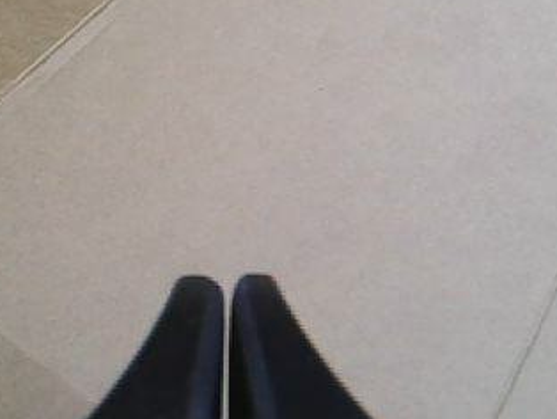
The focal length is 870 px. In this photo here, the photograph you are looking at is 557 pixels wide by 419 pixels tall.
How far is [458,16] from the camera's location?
1.157ft

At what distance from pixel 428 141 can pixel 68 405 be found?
0.499 ft

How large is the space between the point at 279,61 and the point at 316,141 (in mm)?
39

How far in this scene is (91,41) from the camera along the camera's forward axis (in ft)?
1.067

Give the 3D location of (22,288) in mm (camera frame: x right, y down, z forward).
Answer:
(-79, 24, 269)

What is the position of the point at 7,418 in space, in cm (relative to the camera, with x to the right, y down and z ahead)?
(-7.5, 5.8, 24.8)

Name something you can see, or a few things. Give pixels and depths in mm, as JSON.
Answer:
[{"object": "lid panel", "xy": [357, 43], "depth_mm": 339}]

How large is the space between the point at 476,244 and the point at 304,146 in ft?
0.215

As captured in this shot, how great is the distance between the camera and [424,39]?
0.343 m

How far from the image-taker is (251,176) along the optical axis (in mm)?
300

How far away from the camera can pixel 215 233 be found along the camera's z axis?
287mm

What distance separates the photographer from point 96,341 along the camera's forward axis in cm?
26.2

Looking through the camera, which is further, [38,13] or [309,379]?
[38,13]

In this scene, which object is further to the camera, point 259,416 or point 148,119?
point 148,119

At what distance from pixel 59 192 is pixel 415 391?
128 millimetres

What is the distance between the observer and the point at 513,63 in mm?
342

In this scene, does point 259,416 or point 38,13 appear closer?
point 259,416

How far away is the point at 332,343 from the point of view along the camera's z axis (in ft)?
0.888
